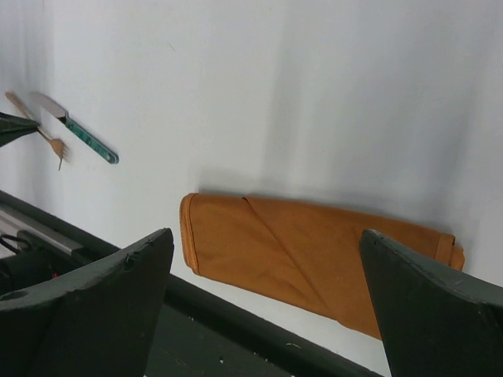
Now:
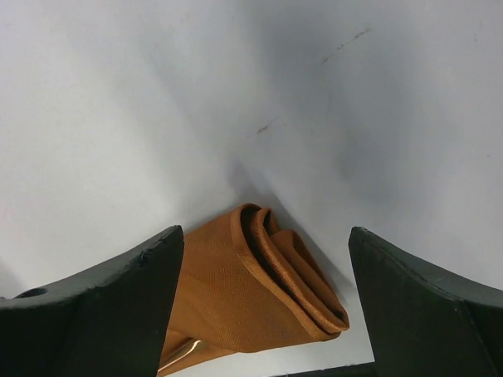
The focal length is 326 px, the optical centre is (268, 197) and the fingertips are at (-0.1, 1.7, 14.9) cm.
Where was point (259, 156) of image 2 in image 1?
[489, 213]
